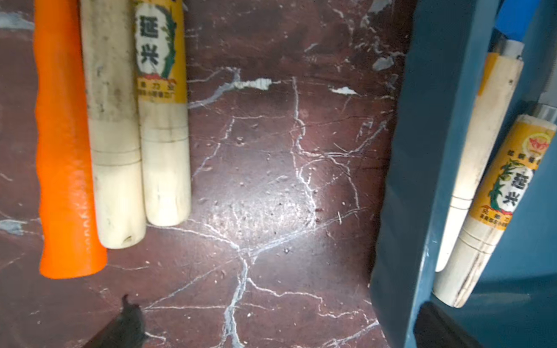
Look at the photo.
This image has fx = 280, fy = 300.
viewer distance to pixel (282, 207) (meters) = 0.19
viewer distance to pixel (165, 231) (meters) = 0.18
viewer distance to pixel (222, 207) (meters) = 0.18
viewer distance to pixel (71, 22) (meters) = 0.13
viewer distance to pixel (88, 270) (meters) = 0.16
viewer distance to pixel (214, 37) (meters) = 0.15
